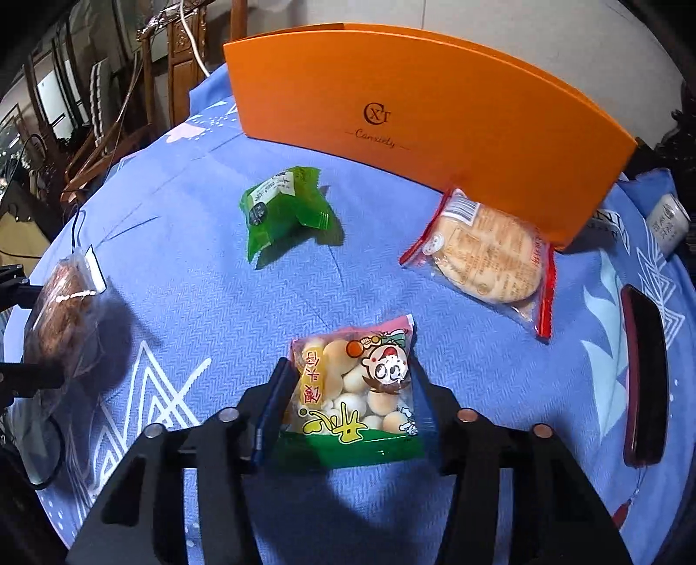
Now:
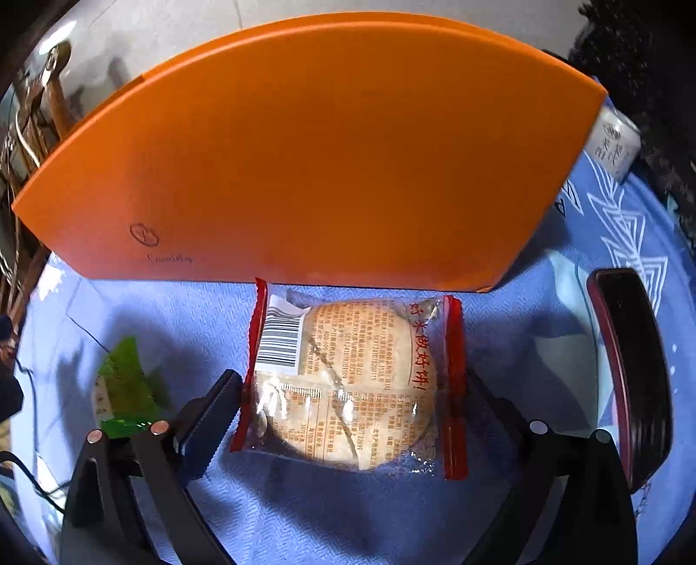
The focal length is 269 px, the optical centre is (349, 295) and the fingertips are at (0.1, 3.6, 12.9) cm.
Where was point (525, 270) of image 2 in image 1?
[585, 252]
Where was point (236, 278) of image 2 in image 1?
[416, 176]
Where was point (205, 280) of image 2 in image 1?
[384, 169]
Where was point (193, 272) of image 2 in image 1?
[380, 158]
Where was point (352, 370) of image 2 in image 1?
[500, 239]
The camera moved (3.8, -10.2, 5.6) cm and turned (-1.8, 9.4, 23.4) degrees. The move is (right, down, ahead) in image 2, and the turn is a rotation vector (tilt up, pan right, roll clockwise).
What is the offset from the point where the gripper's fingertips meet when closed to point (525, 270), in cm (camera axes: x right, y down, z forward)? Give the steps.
In image 1: (585, 252)
Lens distortion: too large to triangulate
Estimated depth ≈ 13.7 cm
Right of the camera ≈ 10.6 cm
Down from the camera ≈ -1.5 cm
Offset = (right, down, depth) - fingertips = (10.6, -1.5, 13.7) - (0.1, 3.6, 12.9) = (10.5, -5.1, 0.8) cm
Between the fingers? no
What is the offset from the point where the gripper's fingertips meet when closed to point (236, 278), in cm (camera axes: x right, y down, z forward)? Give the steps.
In image 1: (416, 176)
Lens distortion: too large to triangulate
Estimated depth ≈ 14.1 cm
Right of the camera ≈ -6.3 cm
Down from the camera ≈ -1.0 cm
Offset = (right, down, depth) - fingertips = (-6.3, -1.0, 14.1) - (0.1, 3.6, 12.9) = (-6.4, -4.6, 1.2) cm
Between the fingers? no
